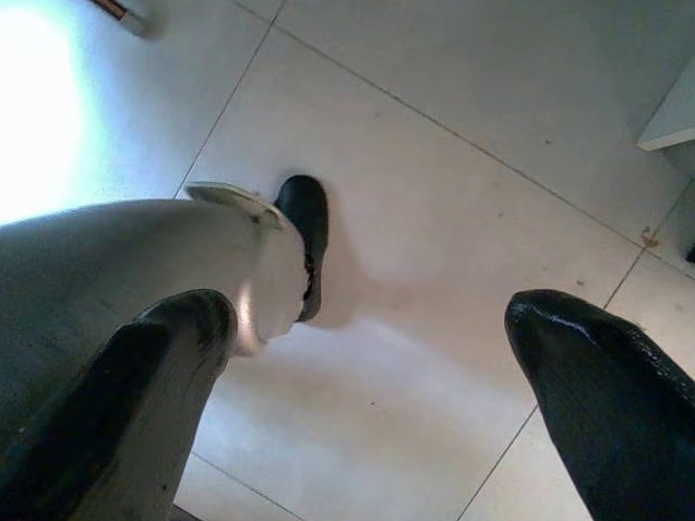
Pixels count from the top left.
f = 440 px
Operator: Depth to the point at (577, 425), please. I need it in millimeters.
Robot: 79 mm.
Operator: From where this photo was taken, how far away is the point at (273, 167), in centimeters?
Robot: 59.8 cm.
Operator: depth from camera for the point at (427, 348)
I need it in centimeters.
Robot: 61.2 cm.
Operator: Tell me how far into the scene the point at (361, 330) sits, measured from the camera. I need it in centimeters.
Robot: 61.6 cm.
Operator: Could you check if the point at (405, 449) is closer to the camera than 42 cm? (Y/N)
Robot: N.
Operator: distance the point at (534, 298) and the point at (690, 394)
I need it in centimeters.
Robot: 3.4 cm.
